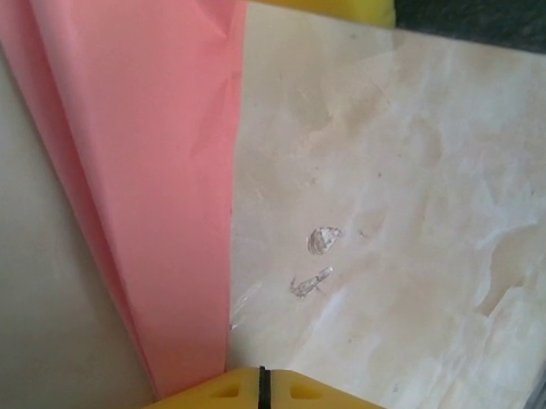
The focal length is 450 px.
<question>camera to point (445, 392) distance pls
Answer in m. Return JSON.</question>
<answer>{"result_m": 0.150}</answer>
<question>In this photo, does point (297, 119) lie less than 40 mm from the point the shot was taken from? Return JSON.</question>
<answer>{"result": false}</answer>
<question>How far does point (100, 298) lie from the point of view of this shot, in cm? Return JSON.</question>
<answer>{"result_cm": 7.4}</answer>
